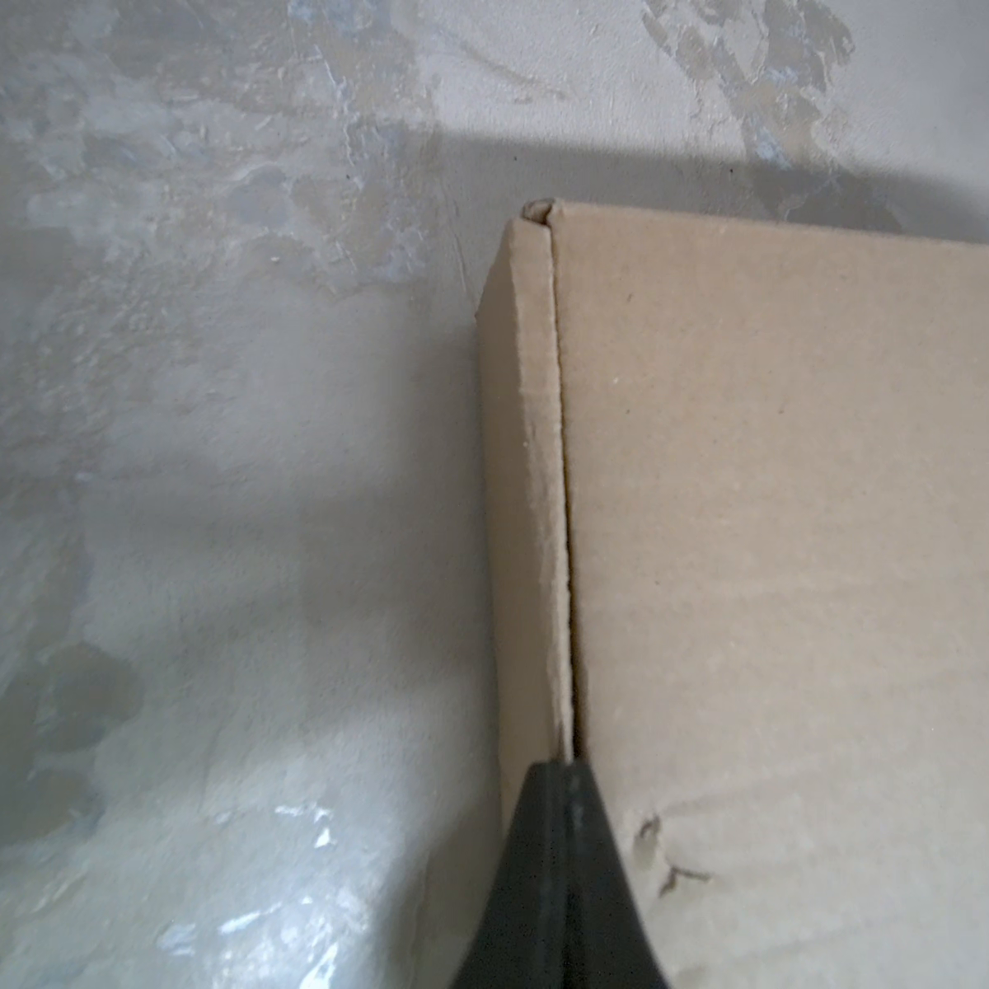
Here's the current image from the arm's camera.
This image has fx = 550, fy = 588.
In the gripper's camera frame, the direction toward the plain brown cardboard box at pixel (x=933, y=523) is up.
In this image, the plain brown cardboard box at pixel (x=933, y=523) sits on the gripper's right.
The distance from the camera to the plain brown cardboard box at pixel (x=933, y=523) comes out to fourteen centimetres.
